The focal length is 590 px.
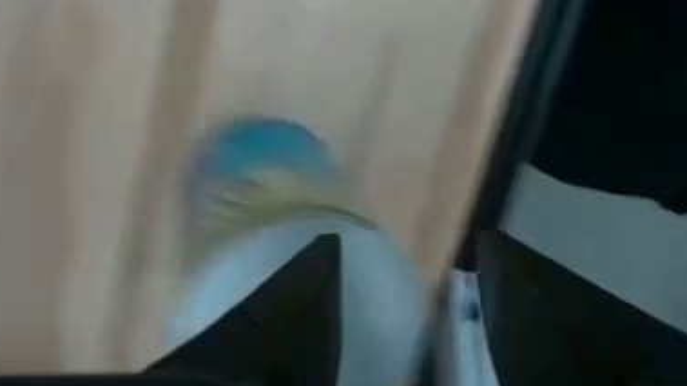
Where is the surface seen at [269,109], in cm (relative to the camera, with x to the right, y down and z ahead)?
(-2.9, -3.3, 22.9)

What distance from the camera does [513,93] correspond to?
0.25 meters

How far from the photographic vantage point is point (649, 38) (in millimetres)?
410

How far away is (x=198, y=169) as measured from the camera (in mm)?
225

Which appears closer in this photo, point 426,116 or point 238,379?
point 238,379

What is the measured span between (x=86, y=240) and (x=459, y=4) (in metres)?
0.17

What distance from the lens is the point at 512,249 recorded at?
0.10 meters

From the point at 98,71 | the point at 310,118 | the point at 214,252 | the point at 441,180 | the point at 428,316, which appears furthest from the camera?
the point at 428,316

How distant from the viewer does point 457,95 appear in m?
0.25

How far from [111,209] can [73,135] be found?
0.104 ft

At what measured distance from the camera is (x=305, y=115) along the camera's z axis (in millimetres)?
233

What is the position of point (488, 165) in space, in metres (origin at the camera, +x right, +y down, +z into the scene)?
(0.065, -0.012, 0.262)

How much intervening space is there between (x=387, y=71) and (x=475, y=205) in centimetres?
7.7

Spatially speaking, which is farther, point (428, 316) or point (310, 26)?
point (428, 316)

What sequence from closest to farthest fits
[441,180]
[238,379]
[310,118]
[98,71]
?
[238,379] → [98,71] → [310,118] → [441,180]

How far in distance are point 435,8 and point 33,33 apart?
14.8 centimetres

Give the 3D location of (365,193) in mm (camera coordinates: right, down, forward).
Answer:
(10, 0, 252)

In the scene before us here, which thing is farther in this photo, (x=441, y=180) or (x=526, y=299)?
(x=441, y=180)

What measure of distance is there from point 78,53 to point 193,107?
0.04 meters

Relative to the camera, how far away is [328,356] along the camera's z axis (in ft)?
0.28

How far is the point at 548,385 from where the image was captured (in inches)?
3.06

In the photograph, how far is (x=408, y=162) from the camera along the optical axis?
25.2 cm
